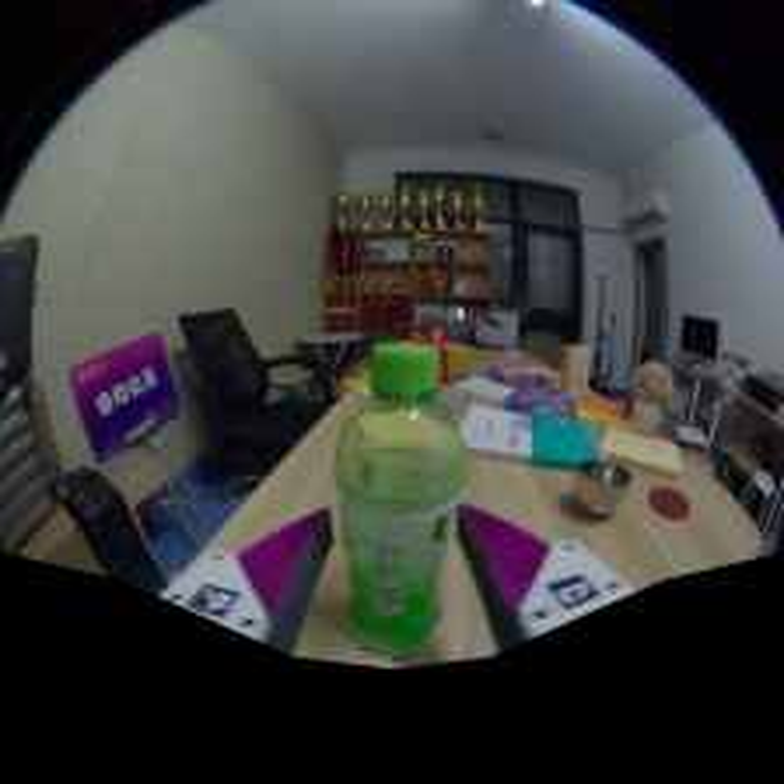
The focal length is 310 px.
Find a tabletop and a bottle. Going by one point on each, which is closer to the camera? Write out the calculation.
Tabletop: at (274, 484), depth ≈ 37.5 cm
Bottle: at (400, 519), depth ≈ 11.6 cm
Depths: 11.6 < 37.5
Answer: bottle
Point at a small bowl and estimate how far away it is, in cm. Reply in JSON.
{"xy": [600, 488], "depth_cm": 27.5}
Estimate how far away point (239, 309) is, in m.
1.85
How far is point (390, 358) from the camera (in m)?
0.12
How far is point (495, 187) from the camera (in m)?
2.90
